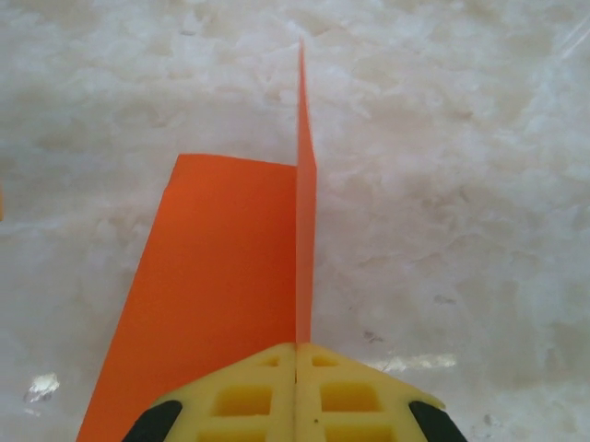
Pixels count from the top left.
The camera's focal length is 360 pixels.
- range to the paper at (230, 258): 19.7 centimeters
- depth excess of the spot at pixel (194, 116) over the spot at pixel (37, 280): 5.4 centimeters
- d(the bench at (461, 184), the paper at (230, 258)): 17.9 centimeters
- distance from camera to the bench at (461, 184): 26.7 centimeters
